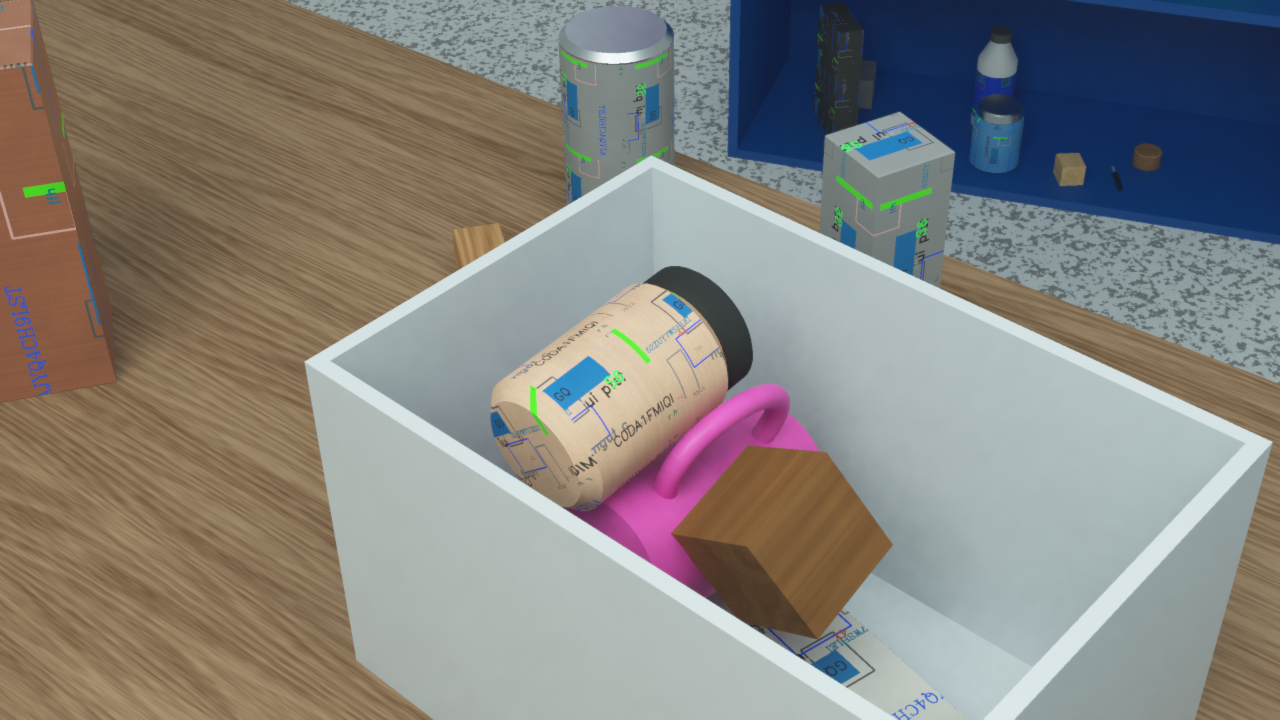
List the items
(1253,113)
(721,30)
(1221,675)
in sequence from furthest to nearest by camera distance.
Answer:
(721,30) → (1253,113) → (1221,675)

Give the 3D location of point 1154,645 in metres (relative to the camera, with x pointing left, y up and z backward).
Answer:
(-0.183, -0.101, -0.608)

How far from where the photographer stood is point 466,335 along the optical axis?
71.8cm

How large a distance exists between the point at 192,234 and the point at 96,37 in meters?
0.28

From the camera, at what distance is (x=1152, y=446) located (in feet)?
2.12

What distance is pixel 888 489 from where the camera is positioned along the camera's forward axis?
0.76 meters

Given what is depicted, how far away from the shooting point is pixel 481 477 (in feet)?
2.00

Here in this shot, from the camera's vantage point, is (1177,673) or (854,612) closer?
(1177,673)

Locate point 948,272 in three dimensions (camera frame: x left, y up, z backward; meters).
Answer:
(-0.179, 0.051, -0.993)

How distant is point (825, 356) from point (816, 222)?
0.30m

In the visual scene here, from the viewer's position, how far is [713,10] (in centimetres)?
281.0

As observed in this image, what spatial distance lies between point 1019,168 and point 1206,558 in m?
1.83

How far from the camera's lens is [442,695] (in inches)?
28.37

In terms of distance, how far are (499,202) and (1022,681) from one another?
0.60 m

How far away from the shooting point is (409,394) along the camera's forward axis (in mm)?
706

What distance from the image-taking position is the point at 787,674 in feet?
1.75

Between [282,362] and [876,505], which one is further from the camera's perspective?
[282,362]
